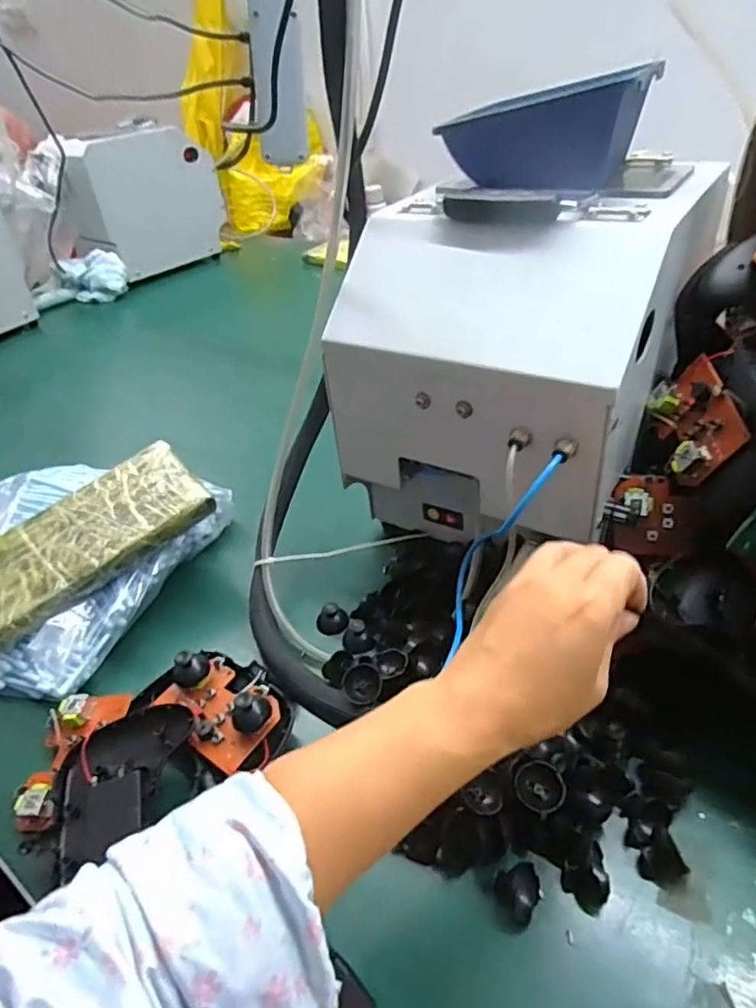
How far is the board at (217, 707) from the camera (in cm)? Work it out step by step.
Edges: (178, 664), (269, 755)
Physical size ≈ 8.8 cm
Size in the image = √((269 - 178)² + (755 - 664)²) = 129 px
Focal length ≈ 610 px
Distance from the camera = focal length × physical size / size in the image = 610 × 8.8 / 129 = 41.6 cm
